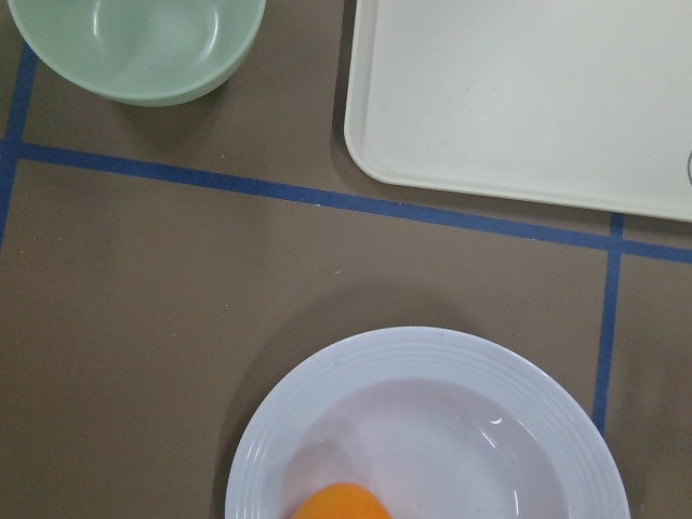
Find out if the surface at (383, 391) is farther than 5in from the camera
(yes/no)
Yes
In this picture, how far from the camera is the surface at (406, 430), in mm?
Looks like 312mm.
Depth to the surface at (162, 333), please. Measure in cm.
Estimated at 31.3cm.
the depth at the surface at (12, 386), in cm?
Close to 30.1cm.
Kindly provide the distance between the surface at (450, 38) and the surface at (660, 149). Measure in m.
Roughly 0.169m.
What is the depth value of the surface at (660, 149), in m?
Roughly 0.356m.
